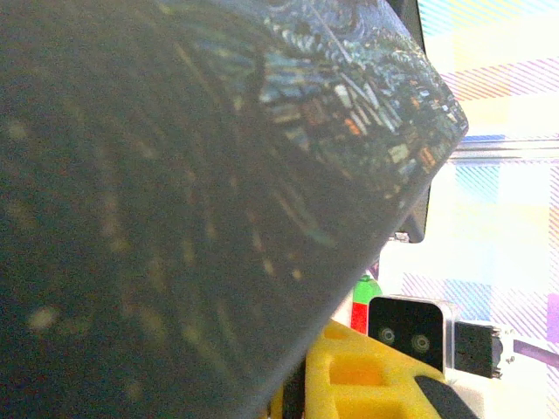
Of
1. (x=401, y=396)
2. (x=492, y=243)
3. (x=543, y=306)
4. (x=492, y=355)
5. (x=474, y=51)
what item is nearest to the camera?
(x=401, y=396)

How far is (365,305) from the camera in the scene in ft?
1.44

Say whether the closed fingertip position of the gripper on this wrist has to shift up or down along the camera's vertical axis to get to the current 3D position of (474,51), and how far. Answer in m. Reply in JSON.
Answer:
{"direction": "up", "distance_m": 0.290}

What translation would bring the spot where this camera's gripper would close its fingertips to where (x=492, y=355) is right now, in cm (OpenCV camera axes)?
(10.0, 3.2, 6.4)

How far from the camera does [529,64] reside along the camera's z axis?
1.784 feet

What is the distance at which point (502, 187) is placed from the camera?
29.30 inches

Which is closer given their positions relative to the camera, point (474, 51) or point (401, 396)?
point (401, 396)

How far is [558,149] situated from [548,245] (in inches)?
7.95

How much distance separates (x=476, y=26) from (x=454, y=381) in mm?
535

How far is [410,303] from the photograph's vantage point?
0.18 m

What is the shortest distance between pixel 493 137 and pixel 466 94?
16.7 centimetres

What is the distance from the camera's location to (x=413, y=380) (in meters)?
0.06

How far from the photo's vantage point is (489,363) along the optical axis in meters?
0.16

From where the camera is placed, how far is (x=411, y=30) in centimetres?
32.5

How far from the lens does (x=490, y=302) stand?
2.219 feet

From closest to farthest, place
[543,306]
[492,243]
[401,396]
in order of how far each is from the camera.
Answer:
[401,396] < [543,306] < [492,243]

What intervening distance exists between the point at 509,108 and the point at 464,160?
0.16 metres

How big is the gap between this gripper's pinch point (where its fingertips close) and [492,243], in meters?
0.77

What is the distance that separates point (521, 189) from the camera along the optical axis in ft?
2.38

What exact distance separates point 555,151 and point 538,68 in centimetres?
24.0

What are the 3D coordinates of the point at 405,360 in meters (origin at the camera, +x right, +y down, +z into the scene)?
(0.026, 0.030, 0.068)

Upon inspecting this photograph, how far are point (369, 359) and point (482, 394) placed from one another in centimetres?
12.8

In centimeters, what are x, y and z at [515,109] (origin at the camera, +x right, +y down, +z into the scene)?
(46.1, -19.3, 64.8)

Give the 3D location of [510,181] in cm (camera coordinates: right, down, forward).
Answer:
(51.5, -6.4, 74.1)

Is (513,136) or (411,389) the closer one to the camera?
(411,389)

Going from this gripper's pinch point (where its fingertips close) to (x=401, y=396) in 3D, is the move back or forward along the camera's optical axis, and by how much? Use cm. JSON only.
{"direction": "back", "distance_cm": 3.6}
